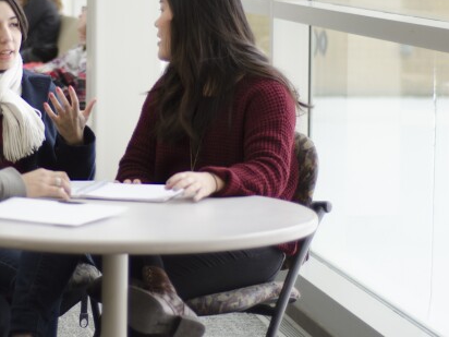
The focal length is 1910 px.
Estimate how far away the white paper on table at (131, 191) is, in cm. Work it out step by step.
Edges: (71, 190), (179, 193)
True size ≈ 23.3 cm
Size in the image = sqrt((179 - 71)^2 + (193 - 190)^2) = 108 px
Depth = focal length * true size / size in the image = 1910 * 23.3 / 108 = 412.1 cm
